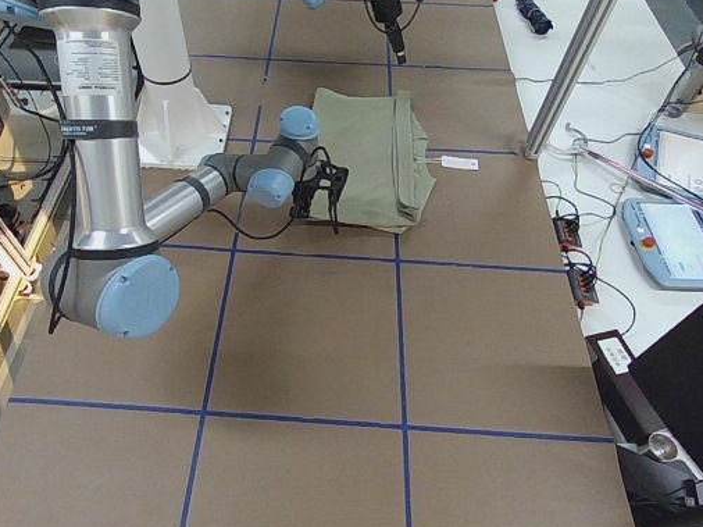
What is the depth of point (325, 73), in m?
1.66
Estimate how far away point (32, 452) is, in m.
0.98
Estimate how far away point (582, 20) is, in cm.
113.7
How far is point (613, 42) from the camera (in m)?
1.96
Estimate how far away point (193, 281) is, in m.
1.20
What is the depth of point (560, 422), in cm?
100.9
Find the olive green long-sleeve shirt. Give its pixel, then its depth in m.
(379, 141), 1.468 m
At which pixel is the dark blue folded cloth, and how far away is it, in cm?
(536, 18), 197.7 cm
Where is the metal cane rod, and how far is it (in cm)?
(584, 146), 162.2 cm
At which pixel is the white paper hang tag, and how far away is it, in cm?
(452, 161), 143.0 cm
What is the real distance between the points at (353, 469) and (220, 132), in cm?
97.2
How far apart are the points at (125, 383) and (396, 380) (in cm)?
55.8
